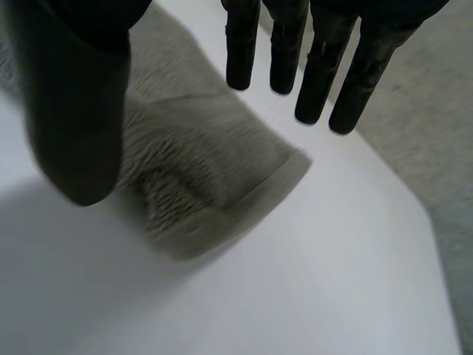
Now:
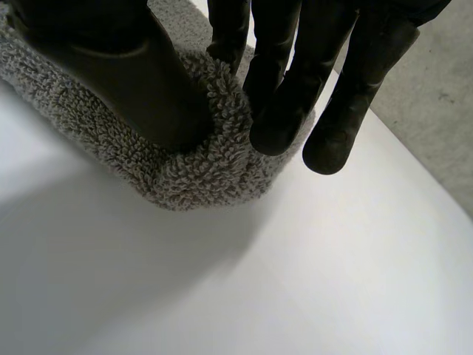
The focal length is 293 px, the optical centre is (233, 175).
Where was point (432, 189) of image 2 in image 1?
[388, 179]
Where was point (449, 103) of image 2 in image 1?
[402, 94]
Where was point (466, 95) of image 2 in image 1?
[418, 86]
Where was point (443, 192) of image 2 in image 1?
[399, 181]
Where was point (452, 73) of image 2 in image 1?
[405, 65]
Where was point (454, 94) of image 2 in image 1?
[407, 85]
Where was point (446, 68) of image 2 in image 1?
[399, 59]
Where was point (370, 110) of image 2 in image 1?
[329, 101]
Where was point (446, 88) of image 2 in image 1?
[400, 79]
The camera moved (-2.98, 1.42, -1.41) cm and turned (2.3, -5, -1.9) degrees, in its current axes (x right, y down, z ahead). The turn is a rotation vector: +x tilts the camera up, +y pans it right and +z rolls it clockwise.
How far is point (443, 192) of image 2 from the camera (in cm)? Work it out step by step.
Match in image 1: (399, 181)
Lens distortion: small
Without the rotation = (399, 181) rotated by (-2.3, 5, 1.9) degrees = (435, 200)
Shift in x = 435 - 443 = -8 px, too small to triangulate
Depth by eye ~ 56.6 cm
